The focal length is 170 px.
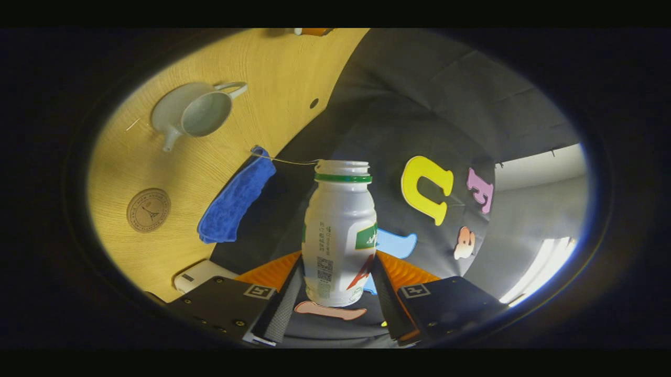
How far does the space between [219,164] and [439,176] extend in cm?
71.8

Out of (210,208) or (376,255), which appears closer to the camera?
(376,255)

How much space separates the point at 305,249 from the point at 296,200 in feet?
1.284

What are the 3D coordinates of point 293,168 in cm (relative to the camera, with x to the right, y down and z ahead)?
(-11.6, -12.5, 50.7)

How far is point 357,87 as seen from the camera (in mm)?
565

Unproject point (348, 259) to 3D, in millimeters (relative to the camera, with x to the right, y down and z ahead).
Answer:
(11, 41, 108)

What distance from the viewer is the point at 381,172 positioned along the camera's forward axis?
59.7cm

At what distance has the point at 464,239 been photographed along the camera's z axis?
57.8 cm

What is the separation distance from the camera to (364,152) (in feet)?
1.957

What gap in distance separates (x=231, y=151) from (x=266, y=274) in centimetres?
28.3

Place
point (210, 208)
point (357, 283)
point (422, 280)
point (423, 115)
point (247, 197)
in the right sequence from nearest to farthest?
point (422, 280) → point (357, 283) → point (210, 208) → point (247, 197) → point (423, 115)

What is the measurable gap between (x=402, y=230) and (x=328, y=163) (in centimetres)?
54.3

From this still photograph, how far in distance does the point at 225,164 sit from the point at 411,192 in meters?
0.582

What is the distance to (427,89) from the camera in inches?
21.67

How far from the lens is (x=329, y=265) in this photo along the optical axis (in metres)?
0.111

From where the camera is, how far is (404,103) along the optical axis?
1.894ft

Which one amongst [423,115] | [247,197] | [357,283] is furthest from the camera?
[423,115]

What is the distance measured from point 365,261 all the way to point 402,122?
690 millimetres

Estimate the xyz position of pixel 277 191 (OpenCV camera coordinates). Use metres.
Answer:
(-0.156, -0.043, 0.482)

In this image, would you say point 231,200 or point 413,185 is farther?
point 413,185

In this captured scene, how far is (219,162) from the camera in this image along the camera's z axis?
25.6 centimetres

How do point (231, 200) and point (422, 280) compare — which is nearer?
point (422, 280)

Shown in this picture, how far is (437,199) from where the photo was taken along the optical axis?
1.949 ft
